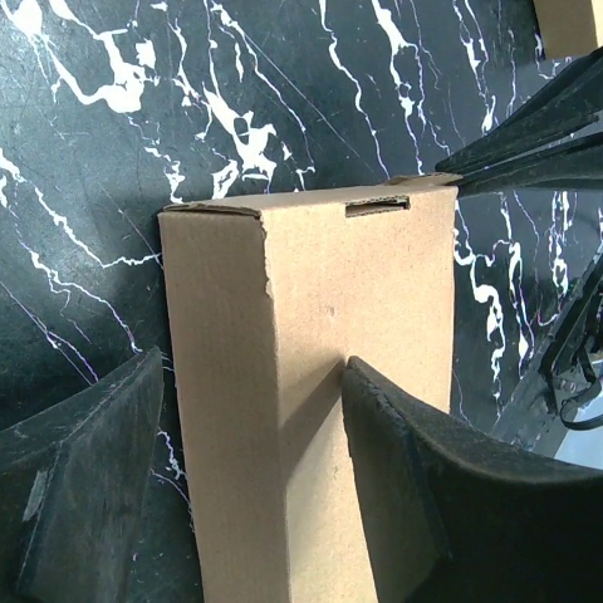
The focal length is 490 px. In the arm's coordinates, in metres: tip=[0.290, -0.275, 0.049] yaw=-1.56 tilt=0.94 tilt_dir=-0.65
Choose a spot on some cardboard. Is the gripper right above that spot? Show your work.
Cardboard: at (574, 25)
Going straight down, the gripper lands at: (248, 367)
Offset right in the image ≈ 0.261 m
Offset up in the image ≈ 0.159 m
Image right, in the arm's axes = (cos(yaw), sin(yaw)) = (cos(-1.56), sin(-1.56)) = (0.011, -1.000)
Image up, in the arm's axes = (-sin(yaw), cos(yaw)) = (1.000, 0.011)
Move = offset right × image right + offset up × image up = 0.261 × (0.011, -1.000) + 0.159 × (1.000, 0.011) = (0.162, -0.259) m
Goal = tip + move = (0.290, -0.275) + (0.162, -0.259) = (0.452, -0.534) m
Distance to move = √(0.162² + (-0.259)²) = 0.305 m
Lined up (within 0.02 m)? 0.305 ≥ 0.02, so no
